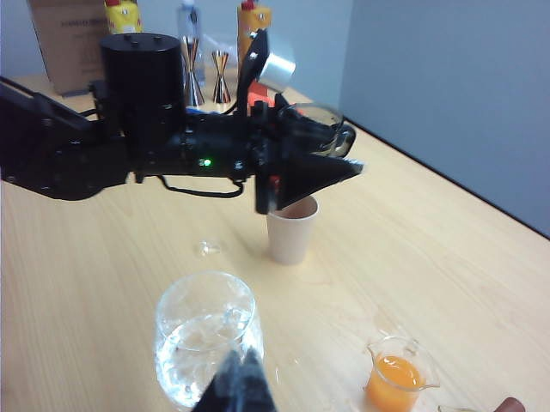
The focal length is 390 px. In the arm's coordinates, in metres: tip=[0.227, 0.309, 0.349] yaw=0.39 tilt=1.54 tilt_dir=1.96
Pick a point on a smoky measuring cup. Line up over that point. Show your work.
Smoky measuring cup: at (320, 120)
Where the gripper would land: below the image
Gap right in the image ≈ 0.045 m
Gap up in the image ≈ 0.291 m
Image right, in the arm's axes = (cos(yaw), sin(yaw)) = (cos(0.39), sin(0.39)) = (0.925, 0.380)
Image up, in the arm's axes = (-sin(yaw), cos(yaw)) = (-0.380, 0.925)
Move = gap right × image right + gap up × image up = 0.045 × (0.925, 0.380) + 0.291 × (-0.380, 0.925) = (-0.069, 0.286) m
Goal = tip + move = (0.227, 0.309) + (-0.069, 0.286) = (0.158, 0.595) m
Length of the move = √((-0.069)² + 0.286²) = 0.294 m
Lined up before the move (within 0.02 m)? 0.294 ≥ 0.02, so no
